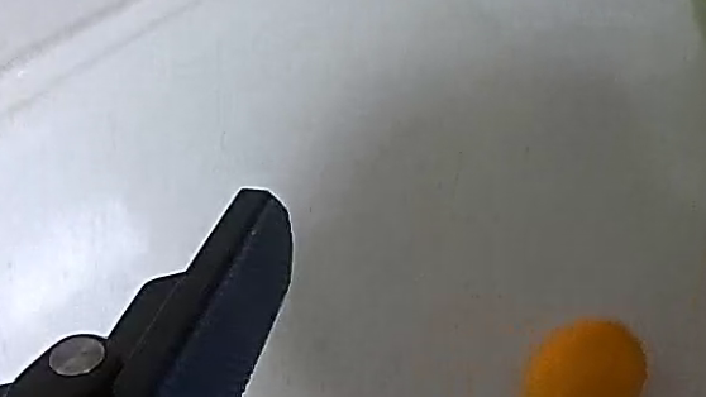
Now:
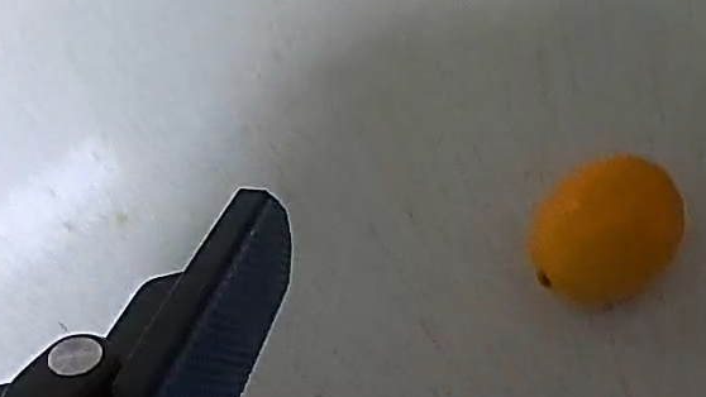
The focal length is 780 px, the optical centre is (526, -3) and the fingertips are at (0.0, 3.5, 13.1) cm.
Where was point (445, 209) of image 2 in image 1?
[454, 348]
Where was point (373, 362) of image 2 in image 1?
out of view
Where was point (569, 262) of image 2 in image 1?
out of view
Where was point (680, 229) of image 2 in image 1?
[645, 382]
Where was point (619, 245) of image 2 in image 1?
[596, 392]
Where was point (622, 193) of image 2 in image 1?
[597, 350]
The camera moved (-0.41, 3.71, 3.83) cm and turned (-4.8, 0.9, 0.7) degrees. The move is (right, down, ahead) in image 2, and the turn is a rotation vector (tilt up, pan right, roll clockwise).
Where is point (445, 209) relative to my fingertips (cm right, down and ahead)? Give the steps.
Match in image 1: (454, 348)
Lens distortion: too large to triangulate
Depth by eye ≈ 19.6 cm
Right of the camera ≈ -2.1 cm
Down from the camera ≈ 5.5 cm
Offset = (right, down, depth) - fingertips = (-2.1, 5.5, 19.6) - (0.0, 3.5, 13.1) = (-2.1, 2.0, 6.5) cm
Between the fingers? no
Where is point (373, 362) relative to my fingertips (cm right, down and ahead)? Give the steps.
Match in image 1: out of view, so can't triangulate
Depth by eye ≈ 16.5 cm
Right of the camera ≈ -3.6 cm
Down from the camera ≈ 8.5 cm
Offset = (right, down, depth) - fingertips = (-3.6, 8.5, 16.5) - (0.0, 3.5, 13.1) = (-3.6, 5.0, 3.4) cm
Between the fingers? no
